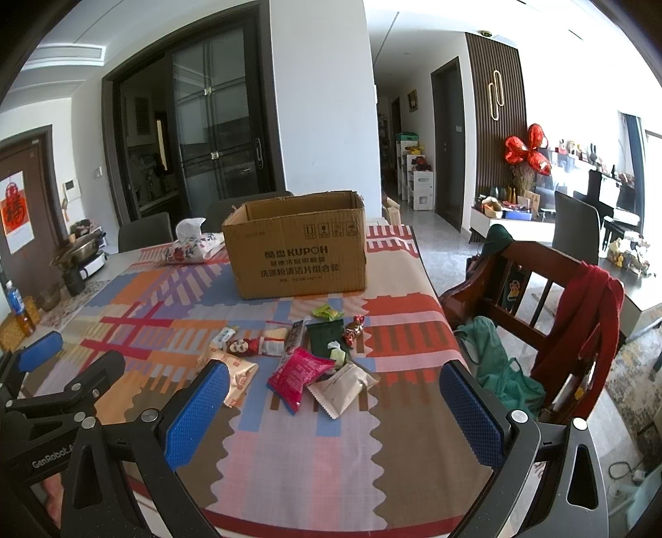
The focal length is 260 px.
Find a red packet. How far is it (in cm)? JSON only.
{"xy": [288, 382], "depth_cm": 25.9}
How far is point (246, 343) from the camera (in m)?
0.324
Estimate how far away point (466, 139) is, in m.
2.074
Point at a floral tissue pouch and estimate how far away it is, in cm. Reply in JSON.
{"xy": [191, 249], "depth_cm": 60.8}
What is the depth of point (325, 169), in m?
1.435
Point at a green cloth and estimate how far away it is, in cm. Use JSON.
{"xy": [518, 391], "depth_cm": 36.7}
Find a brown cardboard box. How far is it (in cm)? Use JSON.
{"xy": [295, 245], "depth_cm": 39.4}
